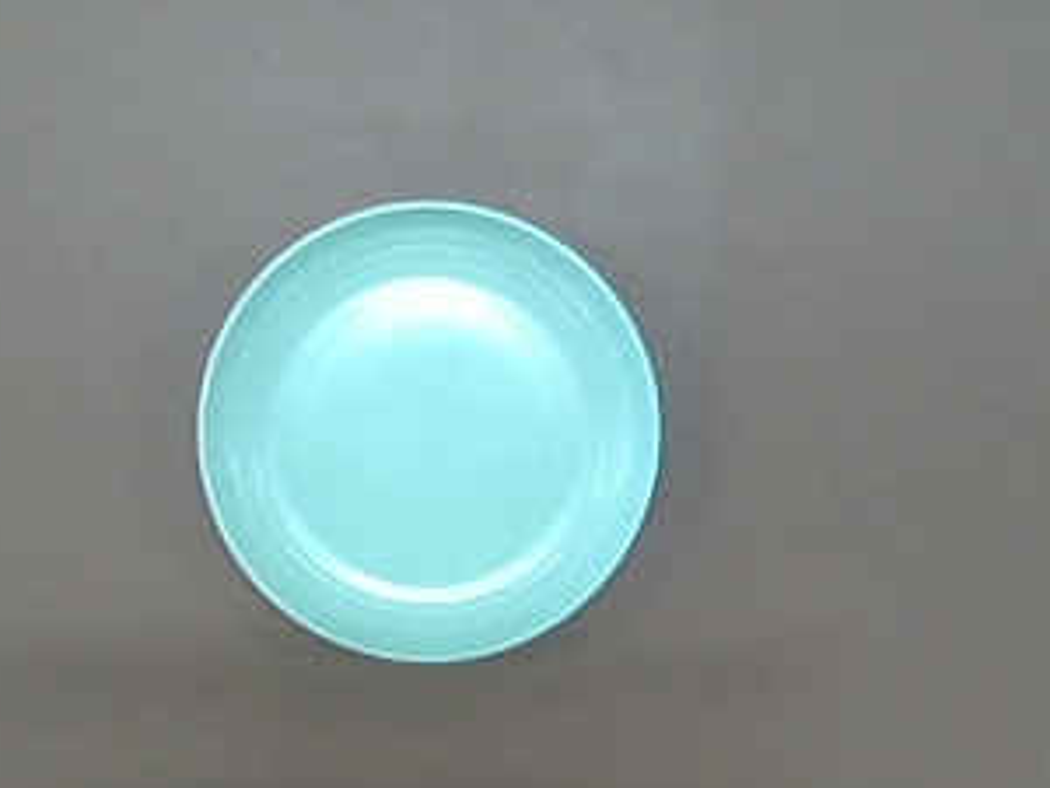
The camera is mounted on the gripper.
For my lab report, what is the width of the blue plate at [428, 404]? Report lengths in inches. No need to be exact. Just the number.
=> 8
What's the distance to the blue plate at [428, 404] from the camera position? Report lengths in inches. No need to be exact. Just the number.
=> 23
